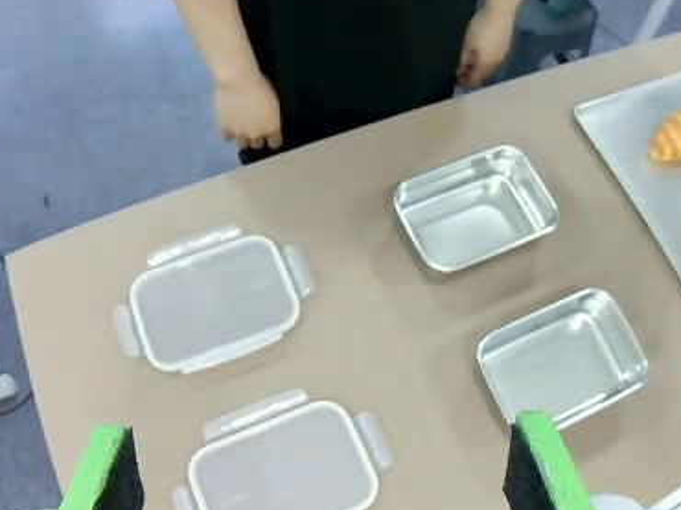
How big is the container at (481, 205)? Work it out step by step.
Physical size ≈ 18.3 cm
Edge pixels: (408, 236), (540, 180)
Size in pixels = sqrt((540 - 408)^2 + (236 - 180)^2) = 143 px
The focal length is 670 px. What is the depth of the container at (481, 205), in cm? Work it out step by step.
Depth = focal length * physical size / size in pixels = 670 * 18.3 / 143 = 85.7 cm
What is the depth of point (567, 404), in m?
0.727
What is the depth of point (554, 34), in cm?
159.6
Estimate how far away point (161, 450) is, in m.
0.703
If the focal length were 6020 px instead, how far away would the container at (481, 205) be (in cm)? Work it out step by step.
Depth = focal length * physical size / size in pixels = 6020 * 18.3 / 143 = 770.4 cm
